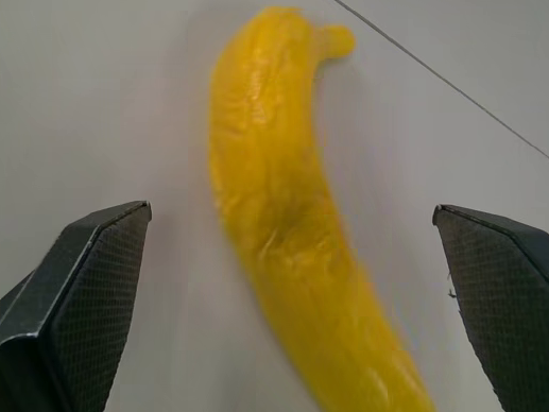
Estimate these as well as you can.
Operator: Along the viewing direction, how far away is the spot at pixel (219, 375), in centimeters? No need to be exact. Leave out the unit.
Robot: 12
